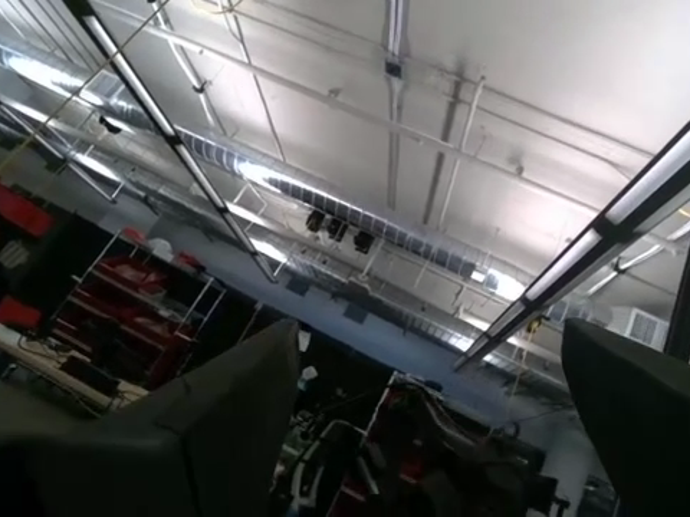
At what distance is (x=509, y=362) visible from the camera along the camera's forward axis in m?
5.056

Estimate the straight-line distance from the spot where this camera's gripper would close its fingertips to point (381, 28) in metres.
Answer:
2.737

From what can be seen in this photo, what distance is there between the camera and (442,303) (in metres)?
5.057

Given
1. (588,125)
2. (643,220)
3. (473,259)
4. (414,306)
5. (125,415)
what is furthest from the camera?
(414,306)

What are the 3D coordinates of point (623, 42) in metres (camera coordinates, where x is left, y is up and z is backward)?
(-1.226, 0.956, -1.929)

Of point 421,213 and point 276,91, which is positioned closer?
point 276,91

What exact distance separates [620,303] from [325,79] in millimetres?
2976

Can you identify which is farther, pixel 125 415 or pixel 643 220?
pixel 643 220

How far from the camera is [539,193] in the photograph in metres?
3.073

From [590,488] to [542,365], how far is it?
50.88 inches

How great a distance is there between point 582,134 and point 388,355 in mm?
3520

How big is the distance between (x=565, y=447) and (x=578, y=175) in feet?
10.886

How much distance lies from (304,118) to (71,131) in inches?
112.78

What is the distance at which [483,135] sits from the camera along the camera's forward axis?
2.851m

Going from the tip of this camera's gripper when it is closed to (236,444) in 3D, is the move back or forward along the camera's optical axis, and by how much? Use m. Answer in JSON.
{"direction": "back", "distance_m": 0.033}

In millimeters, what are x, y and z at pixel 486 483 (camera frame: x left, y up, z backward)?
(-158, -251, -501)

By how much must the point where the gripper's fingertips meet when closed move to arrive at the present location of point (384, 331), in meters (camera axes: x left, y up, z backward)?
(-0.457, -0.835, -5.363)

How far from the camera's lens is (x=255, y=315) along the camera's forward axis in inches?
213.80

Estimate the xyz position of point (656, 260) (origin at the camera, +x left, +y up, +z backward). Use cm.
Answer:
(-221.4, -1.4, -308.4)

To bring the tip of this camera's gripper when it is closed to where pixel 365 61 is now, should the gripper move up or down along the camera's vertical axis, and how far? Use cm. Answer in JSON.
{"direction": "up", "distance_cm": 119.9}

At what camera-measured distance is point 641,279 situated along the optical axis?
332.8 centimetres

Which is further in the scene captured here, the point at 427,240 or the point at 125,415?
the point at 427,240

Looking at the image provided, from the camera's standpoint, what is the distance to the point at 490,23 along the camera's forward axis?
2173mm

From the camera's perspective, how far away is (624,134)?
2.331 m

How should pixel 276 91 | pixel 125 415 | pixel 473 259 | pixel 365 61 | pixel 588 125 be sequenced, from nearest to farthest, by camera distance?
pixel 125 415 → pixel 588 125 → pixel 365 61 → pixel 276 91 → pixel 473 259

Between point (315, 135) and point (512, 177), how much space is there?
1.576 m

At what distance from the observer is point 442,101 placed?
108.72 inches
